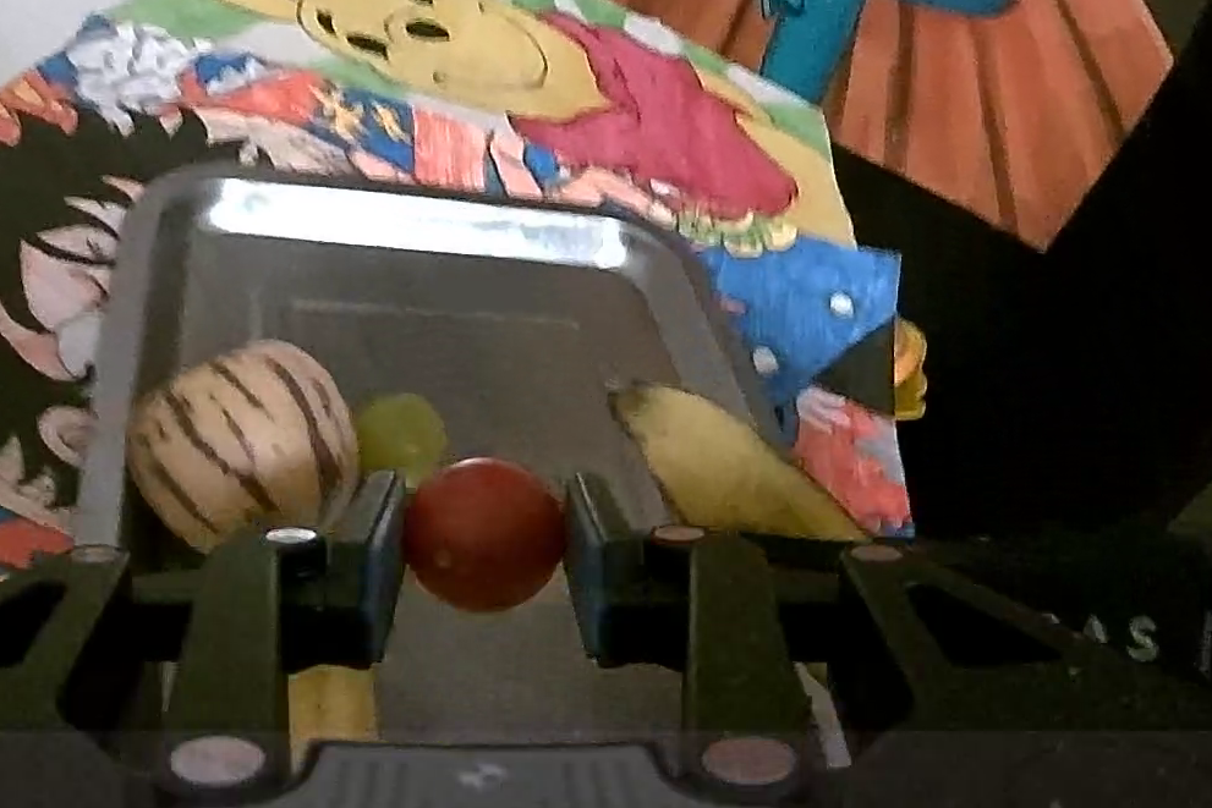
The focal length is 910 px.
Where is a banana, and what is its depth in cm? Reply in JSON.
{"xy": [716, 470], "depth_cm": 19.8}
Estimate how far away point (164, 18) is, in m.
0.40
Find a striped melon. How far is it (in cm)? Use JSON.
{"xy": [246, 437], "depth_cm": 18.4}
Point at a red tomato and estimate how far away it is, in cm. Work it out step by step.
Position in the image: (484, 526)
Opposite edges: (484, 459), (484, 611)
Apparent size = 611 - 459 = 152 px
True size ≈ 2.5 cm
Depth = focal length · true size / apparent size = 910 · 2.5 / 152 = 15.0 cm
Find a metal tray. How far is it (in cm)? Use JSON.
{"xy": [511, 315], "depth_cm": 30.7}
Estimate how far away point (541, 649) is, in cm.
21.4
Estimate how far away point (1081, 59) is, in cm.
68.2
